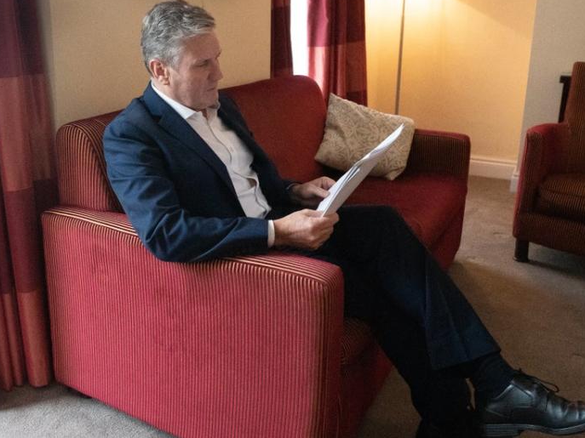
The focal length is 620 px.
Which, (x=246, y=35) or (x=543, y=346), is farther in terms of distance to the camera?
(x=246, y=35)

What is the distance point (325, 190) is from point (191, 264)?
62 centimetres

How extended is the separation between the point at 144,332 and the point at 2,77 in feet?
2.39

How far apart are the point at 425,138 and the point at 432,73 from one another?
183cm

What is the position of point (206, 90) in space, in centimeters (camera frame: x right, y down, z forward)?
(-22, -33, 158)

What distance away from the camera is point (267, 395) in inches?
54.2

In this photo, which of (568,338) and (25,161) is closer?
(25,161)

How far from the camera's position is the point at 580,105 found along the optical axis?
2.93m

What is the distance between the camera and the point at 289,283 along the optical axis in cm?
127

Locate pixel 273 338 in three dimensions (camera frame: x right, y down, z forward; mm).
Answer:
(-39, 254, 1319)

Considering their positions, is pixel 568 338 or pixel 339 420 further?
pixel 568 338

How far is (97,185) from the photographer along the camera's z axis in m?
1.62

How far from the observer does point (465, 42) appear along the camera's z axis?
4116 mm

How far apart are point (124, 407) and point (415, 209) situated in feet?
3.79

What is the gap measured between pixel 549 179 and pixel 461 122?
1.71 metres

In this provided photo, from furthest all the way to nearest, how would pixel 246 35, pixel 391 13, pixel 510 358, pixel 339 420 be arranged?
pixel 391 13
pixel 246 35
pixel 510 358
pixel 339 420

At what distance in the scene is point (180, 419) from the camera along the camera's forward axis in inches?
61.9

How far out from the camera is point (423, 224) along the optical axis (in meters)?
2.11

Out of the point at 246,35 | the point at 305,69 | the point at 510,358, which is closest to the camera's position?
the point at 510,358

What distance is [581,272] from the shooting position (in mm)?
2706

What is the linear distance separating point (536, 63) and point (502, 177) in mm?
869

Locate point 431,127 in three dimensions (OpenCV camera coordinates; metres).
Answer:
(1.02, -0.67, 4.45)

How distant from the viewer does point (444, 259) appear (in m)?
2.52
